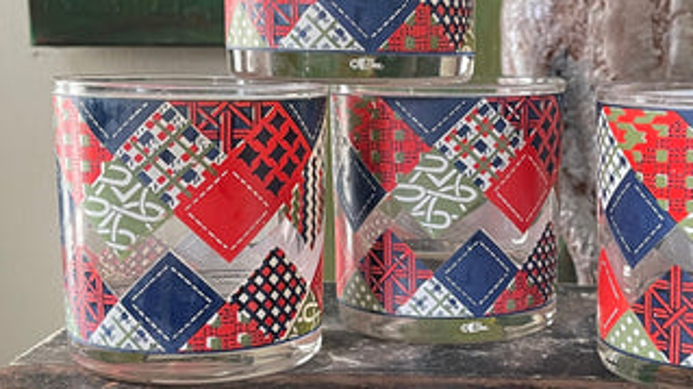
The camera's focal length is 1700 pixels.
Work out how far the glass base at (196, 361) is from the point at (131, 383). Report lengths in centimetres. Around 1.9 centimetres
Tell me how far into the scene the point at (305, 33) sits, measured from the camera. Report lengths in centimetres. Around 48.4 centimetres
Distance of the point at (305, 33) relative to the point at (405, 74)? Report lengths in centimetres. Around 3.1 centimetres
